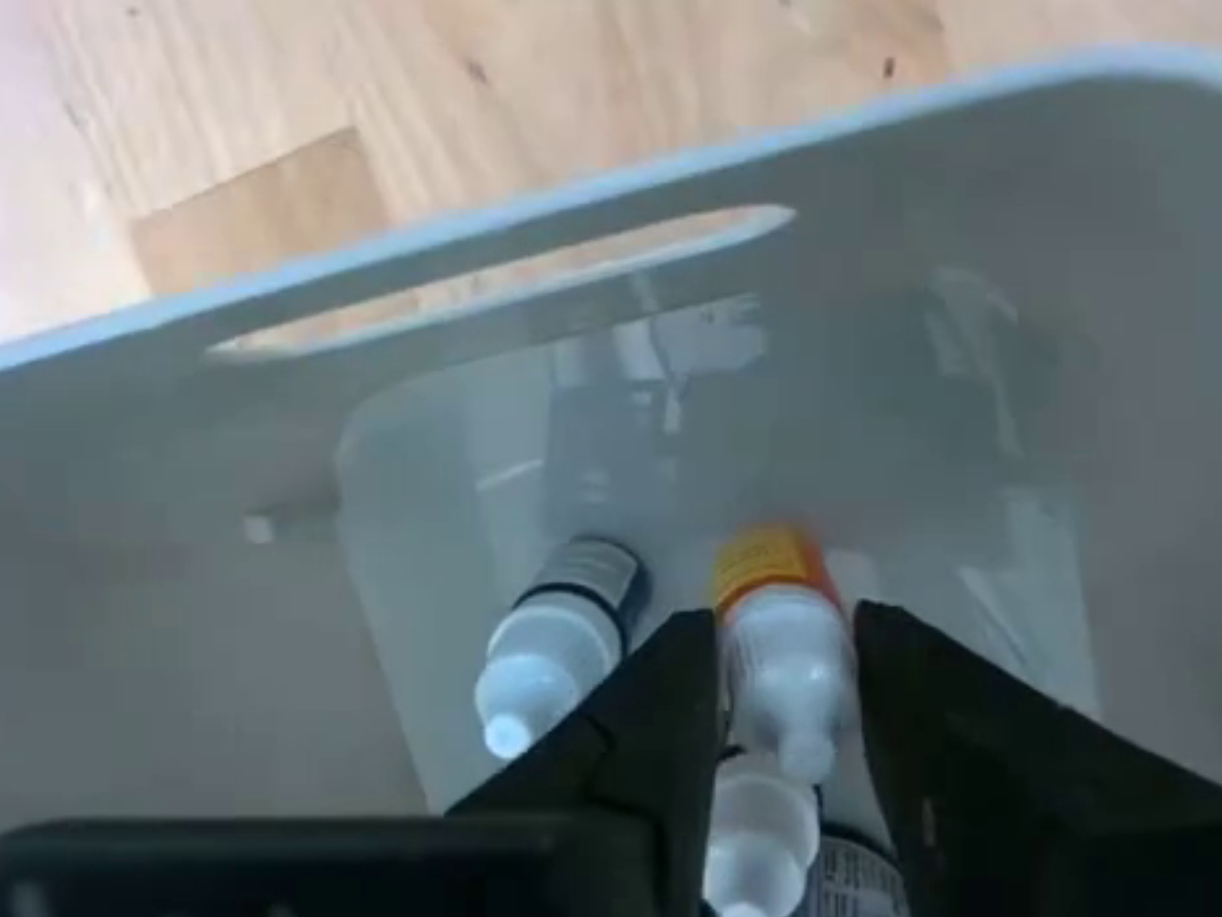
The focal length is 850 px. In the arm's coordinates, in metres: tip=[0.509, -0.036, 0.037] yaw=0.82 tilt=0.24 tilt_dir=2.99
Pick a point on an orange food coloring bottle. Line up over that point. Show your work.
Orange food coloring bottle: at (774, 641)
Spot straight below the gripper: (779, 625)
Offset right in the picture: about 0.001 m
Offset up in the picture: about 0.002 m
Picture right, in the arm's axes = (cos(yaw), sin(yaw)) = (cos(0.82), sin(0.82)) = (0.682, 0.731)
Picture up, in the arm's axes = (-sin(yaw), cos(yaw)) = (-0.731, 0.682)
Move = offset right * picture right + offset up * picture up = 0.001 * (0.682, 0.731) + 0.002 * (-0.731, 0.682) = (-0.001, 0.002) m
Target = tip + move = (0.509, -0.036) + (-0.001, 0.002) = (0.508, -0.034) m
Distance to move = sqrt((-0.001)^2 + 0.002^2) = 0.002 m
Lined up before the move (within 0.02 m)? 0.002 < 0.02, so yes
